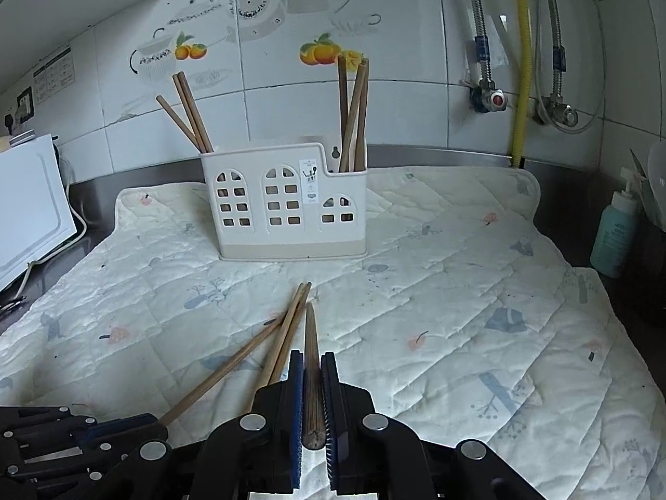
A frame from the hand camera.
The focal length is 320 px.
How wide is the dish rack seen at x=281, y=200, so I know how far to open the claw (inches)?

7.3 in

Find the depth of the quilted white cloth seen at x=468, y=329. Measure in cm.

26.0 cm

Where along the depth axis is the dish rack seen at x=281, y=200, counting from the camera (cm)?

35.8 cm

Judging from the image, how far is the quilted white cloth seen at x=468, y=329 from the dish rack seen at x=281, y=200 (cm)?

24.2 cm

